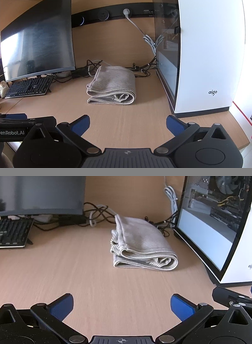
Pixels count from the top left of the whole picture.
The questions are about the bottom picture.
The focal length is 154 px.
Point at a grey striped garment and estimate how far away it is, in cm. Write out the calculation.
Pixel: (141, 243)
Opposite edges: (110, 240), (169, 245)
Size in the image = √((169 − 110)² + (245 − 240)²) = 59 px
True size ≈ 15.7 cm
Depth = focal length × true size ÷ size in the image = 154 × 15.7 ÷ 59 = 41.0 cm
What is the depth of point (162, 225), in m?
0.649
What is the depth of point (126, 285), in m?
0.325
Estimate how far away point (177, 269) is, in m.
0.400
